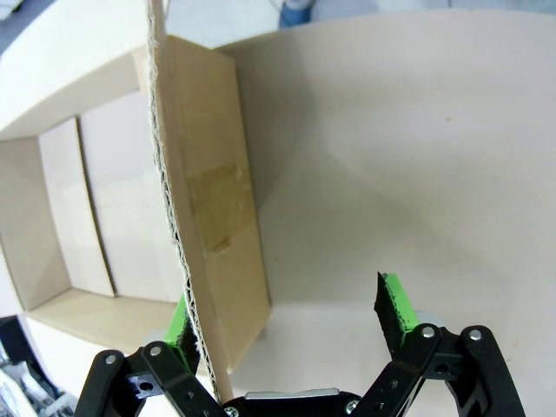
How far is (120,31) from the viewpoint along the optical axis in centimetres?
17.8

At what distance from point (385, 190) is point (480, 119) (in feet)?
0.34

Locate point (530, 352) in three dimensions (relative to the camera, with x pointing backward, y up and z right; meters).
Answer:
(-0.234, -0.144, 0.265)

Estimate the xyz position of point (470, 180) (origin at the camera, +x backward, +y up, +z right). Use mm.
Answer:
(-225, 28, 157)

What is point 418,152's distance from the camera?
23.5cm

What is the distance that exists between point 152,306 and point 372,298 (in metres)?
0.25

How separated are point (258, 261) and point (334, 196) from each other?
9.2cm

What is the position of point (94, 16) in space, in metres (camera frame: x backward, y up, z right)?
(-0.188, 0.159, -0.148)

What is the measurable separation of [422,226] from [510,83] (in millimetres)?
146

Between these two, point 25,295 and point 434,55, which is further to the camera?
point 25,295

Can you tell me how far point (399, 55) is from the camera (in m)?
0.22

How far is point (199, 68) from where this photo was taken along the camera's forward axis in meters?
0.20

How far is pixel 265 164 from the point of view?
280 millimetres

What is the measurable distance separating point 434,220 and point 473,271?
0.06 meters

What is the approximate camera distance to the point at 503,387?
0.06 m

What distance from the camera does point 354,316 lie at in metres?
0.29

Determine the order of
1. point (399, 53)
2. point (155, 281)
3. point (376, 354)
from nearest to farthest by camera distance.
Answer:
point (399, 53)
point (376, 354)
point (155, 281)

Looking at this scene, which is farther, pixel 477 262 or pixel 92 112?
pixel 92 112

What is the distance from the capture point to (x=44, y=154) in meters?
0.38

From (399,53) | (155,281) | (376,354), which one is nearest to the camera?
(399,53)

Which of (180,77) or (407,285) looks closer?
(180,77)

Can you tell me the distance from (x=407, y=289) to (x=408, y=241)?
46 millimetres

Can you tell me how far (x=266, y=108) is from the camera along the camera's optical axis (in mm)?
267
